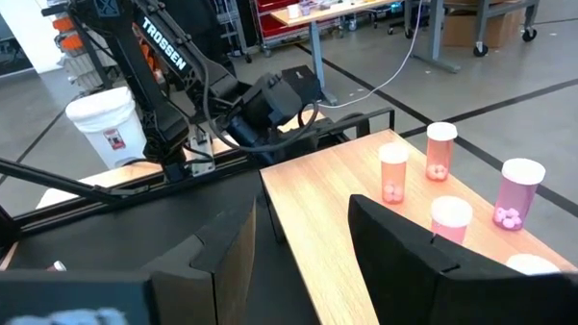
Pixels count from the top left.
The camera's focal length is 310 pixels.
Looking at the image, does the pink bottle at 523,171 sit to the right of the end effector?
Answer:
Yes
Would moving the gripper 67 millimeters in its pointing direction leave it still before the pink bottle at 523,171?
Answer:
Yes
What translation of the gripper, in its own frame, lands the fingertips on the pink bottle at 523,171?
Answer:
190 millimeters to the right / 44 millimeters down / 130 millimeters forward
